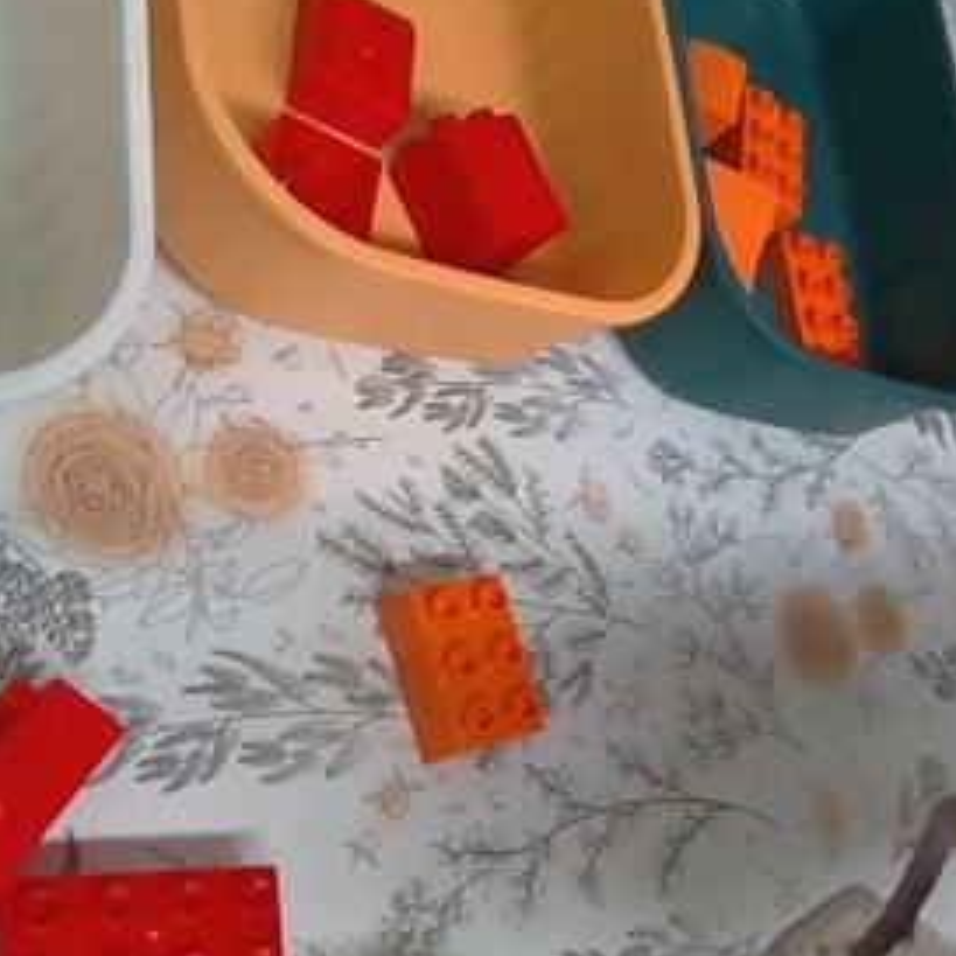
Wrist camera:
Operator: Suppose the photo fades out column by column, beginning on the right. Is the orange brick at [719, 75] gone before the middle of the picture?
Robot: Yes.
Operator: If the arm swaps the places of the orange lego at [456, 642] and the orange brick at [719, 75], which way does the orange lego at [456, 642] travel in the image, right or left?
Robot: Right.
Operator: Trimming the image upward from its lower edge, which of the orange brick at [719, 75] or the orange lego at [456, 642] is the first to be trimmed off?
Robot: The orange lego.
